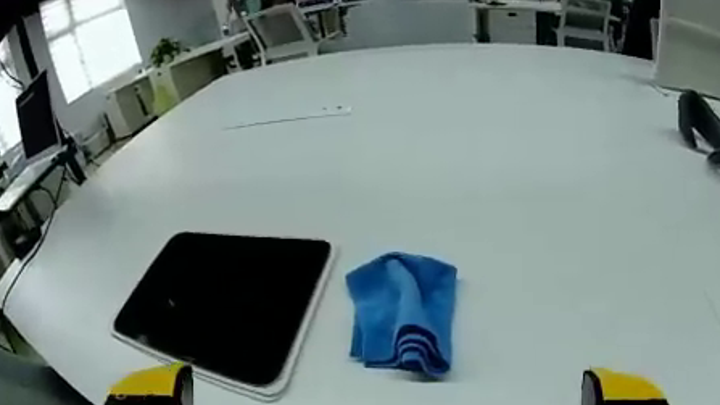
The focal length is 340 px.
The physical width of the folded blue cleaning cloth comes out to 76 millimetres.
Between the white table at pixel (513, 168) and the folded blue cleaning cloth, the one more in the foreground is the folded blue cleaning cloth.
The vector from the folded blue cleaning cloth at pixel (405, 315) to the white table has a length of 255 millimetres.
